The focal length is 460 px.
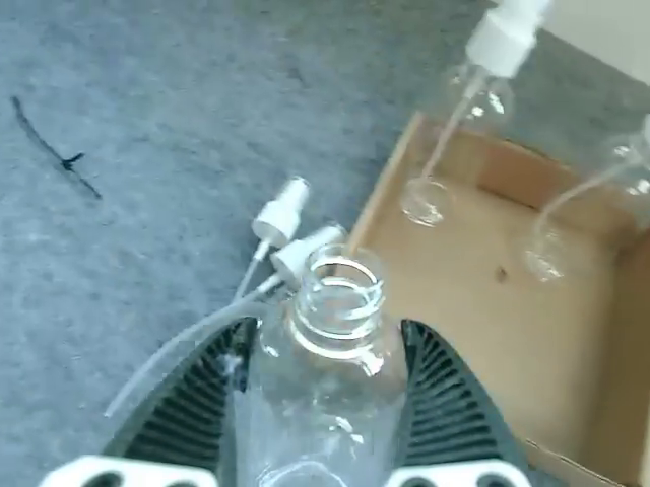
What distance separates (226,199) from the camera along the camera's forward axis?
280mm

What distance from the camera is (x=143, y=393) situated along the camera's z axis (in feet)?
0.730

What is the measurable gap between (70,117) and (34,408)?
0.185 m

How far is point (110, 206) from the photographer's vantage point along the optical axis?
0.271 metres

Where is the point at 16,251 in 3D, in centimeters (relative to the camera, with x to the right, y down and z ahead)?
(-17.6, 0.4, 25.2)

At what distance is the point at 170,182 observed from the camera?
11.12 inches

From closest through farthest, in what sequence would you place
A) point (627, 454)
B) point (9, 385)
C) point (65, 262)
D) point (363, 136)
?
point (627, 454) → point (9, 385) → point (65, 262) → point (363, 136)

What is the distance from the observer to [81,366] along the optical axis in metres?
0.226

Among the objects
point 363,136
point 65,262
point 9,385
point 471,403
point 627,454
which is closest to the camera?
point 471,403

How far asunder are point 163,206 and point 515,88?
271 millimetres

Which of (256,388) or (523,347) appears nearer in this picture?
(256,388)

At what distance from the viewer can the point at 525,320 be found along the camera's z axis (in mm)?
257

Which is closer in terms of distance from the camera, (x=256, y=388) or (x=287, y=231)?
(x=256, y=388)

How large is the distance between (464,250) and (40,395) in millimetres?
236

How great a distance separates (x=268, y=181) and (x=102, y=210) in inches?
3.87

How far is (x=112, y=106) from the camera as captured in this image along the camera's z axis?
30.8 cm

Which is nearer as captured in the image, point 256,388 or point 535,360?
point 256,388

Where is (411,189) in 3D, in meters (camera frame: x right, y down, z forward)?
(0.048, -0.035, 0.289)

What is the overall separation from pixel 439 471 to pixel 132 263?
22.4 cm

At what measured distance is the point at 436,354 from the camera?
107 millimetres

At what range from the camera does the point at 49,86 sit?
1.026 feet

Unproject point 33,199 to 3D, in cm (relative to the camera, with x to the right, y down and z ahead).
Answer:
(-17.8, -2.6, 26.9)

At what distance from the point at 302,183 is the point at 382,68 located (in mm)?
135
